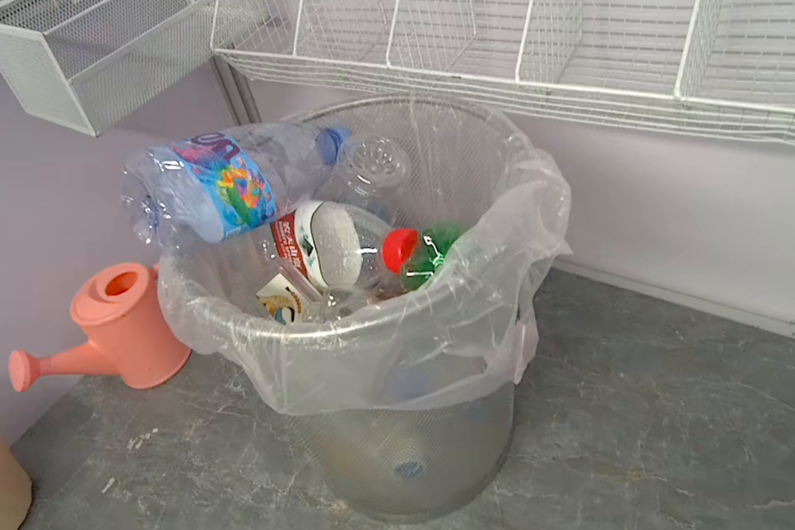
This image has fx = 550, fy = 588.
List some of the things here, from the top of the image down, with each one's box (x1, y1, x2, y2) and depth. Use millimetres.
- clear plastic bag: [158, 96, 570, 416]; 334 mm
- clear plastic bottle: [122, 123, 349, 243]; 389 mm
- clear plastic bottle: [319, 134, 411, 225]; 505 mm
- clear plastic bottle: [271, 201, 402, 299]; 437 mm
- pink watering can: [9, 263, 190, 392]; 626 mm
- metal trash bin: [286, 384, 514, 523]; 433 mm

